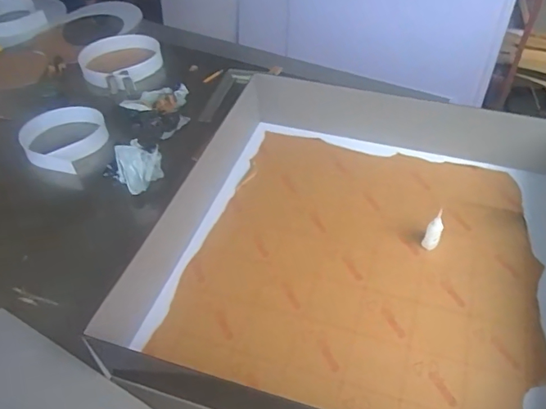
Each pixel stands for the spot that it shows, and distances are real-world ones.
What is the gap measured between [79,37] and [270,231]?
3.725 ft

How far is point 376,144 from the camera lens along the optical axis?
1.226 m

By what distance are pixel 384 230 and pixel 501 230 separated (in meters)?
0.246

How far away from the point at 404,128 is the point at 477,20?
1.171 m

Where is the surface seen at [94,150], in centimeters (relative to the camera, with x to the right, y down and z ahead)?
(-43.1, -12.9, 120.5)

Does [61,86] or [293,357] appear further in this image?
[61,86]

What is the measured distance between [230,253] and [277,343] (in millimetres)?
220

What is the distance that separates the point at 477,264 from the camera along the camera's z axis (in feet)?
3.240

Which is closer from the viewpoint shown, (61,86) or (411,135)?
(411,135)

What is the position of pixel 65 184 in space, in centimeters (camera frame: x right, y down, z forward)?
(-48.3, -4.7, 116.7)

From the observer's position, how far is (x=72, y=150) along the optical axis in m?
1.191

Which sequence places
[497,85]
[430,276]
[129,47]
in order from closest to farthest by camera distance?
[430,276] → [129,47] → [497,85]

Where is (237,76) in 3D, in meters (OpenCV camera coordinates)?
(-0.101, -0.370, 1.432)

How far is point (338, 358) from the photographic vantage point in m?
0.862

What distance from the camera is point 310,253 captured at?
3.384ft

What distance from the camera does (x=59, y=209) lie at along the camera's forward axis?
114.4 cm

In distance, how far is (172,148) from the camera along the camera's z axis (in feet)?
4.109

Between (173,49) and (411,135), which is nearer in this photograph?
(411,135)

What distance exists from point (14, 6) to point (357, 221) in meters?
1.323

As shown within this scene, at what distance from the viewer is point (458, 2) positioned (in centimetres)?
207.4

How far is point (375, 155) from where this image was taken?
1.210 meters

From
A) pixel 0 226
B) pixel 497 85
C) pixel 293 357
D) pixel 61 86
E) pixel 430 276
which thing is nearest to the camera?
pixel 293 357

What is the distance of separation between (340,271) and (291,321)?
16.0cm
